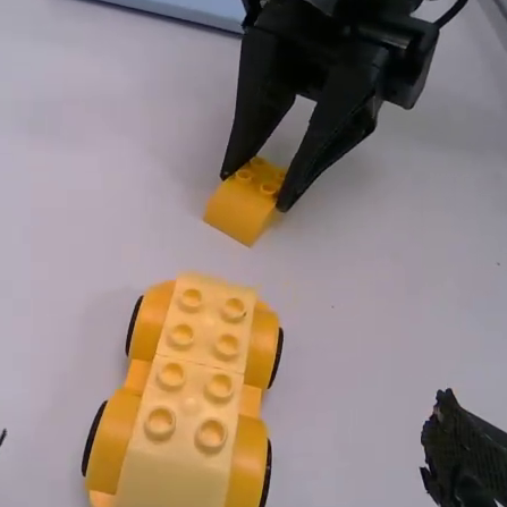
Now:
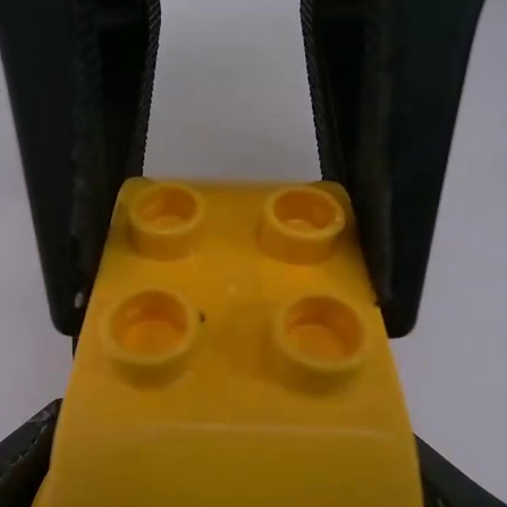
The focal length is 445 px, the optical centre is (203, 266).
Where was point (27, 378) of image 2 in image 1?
[105, 357]
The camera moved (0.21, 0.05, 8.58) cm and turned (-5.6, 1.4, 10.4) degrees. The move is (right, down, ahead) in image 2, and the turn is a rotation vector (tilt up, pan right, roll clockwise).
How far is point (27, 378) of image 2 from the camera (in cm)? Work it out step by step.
Match in image 1: (105, 357)
Lens distortion: small
Without the rotation = (105, 357) rotated by (5.6, -1.4, -10.4) degrees = (109, 330)
Parallax in x = 109 - 27 = 82 px
Pixels from centre = 109 - 203 = -94 px
Depth = (focal length * move right - pixels from centre * move ahead) / parallax = (445 * 0.21 - (-94) * 8.58) / 82 = (93.45 - (-806.52)) / 82 = 899.97 / 82 = 11.0 cm
